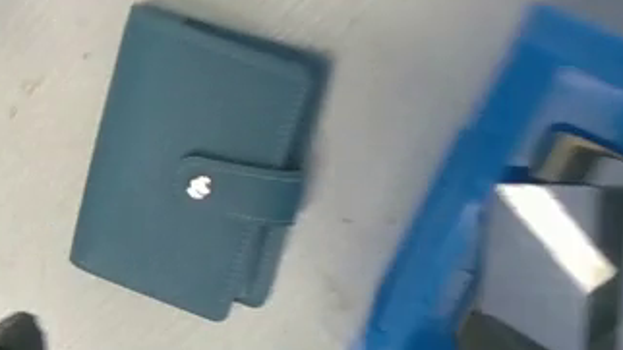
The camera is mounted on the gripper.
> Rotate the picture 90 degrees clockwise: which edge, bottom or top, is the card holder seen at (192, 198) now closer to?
top
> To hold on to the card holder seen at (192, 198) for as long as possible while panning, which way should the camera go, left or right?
left
